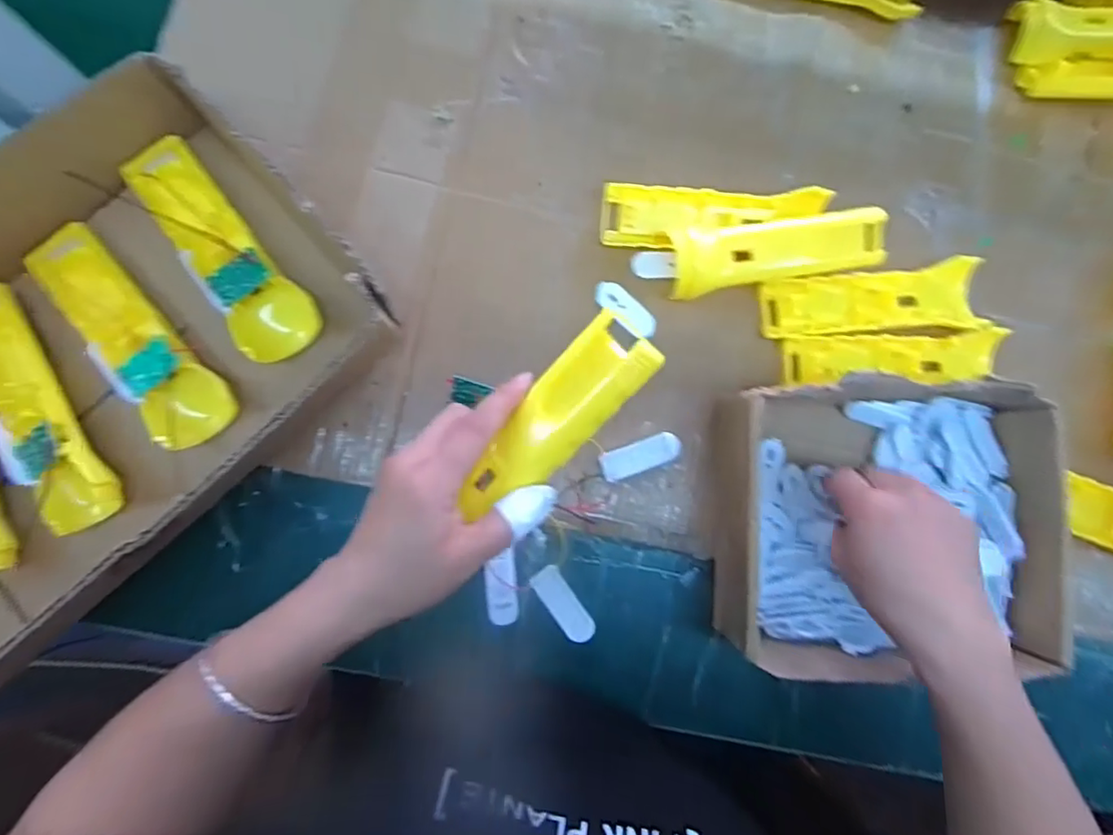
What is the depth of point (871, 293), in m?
0.423
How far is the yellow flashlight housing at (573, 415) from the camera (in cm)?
30.4
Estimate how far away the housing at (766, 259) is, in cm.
41.7
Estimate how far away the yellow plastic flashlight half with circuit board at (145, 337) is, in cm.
38.7
